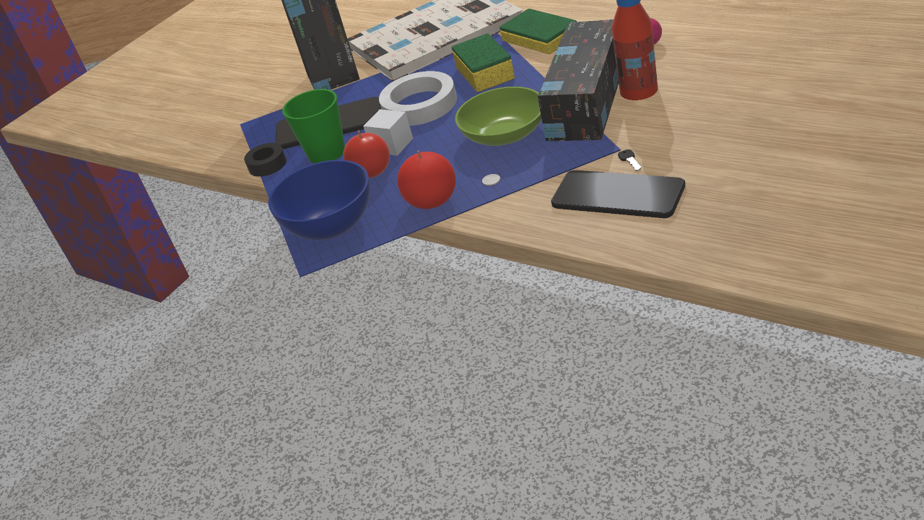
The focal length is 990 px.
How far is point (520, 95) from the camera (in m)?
1.322
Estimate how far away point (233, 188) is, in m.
1.371
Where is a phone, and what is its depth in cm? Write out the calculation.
Pixel: (619, 193)
Endpoints: (557, 189), (680, 198)
Apparent span = √((680 − 557)² + (198 − 189)²) = 123 px
Real span ≈ 14.4 cm
Depth = focal length × real span / apparent span = 990 × 14.4 / 123 = 115.9 cm
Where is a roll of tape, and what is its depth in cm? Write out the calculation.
Pixel: (265, 159)
Endpoints: (246, 167), (283, 152)
Apparent span = √((283 − 246)² + (167 − 152)²) = 40 px
Real span ≈ 5.4 cm
Depth = focal length × real span / apparent span = 990 × 5.4 / 40 = 133.7 cm
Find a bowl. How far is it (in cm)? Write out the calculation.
Pixel: (321, 199)
Endpoints: (274, 217), (369, 185)
Apparent span = √((369 − 274)² + (217 − 185)²) = 100 px
Real span ≈ 12.1 cm
Depth = focal length × real span / apparent span = 990 × 12.1 / 100 = 119.8 cm
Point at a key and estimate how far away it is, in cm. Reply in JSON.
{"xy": [629, 158], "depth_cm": 119.7}
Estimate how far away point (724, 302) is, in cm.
99.5
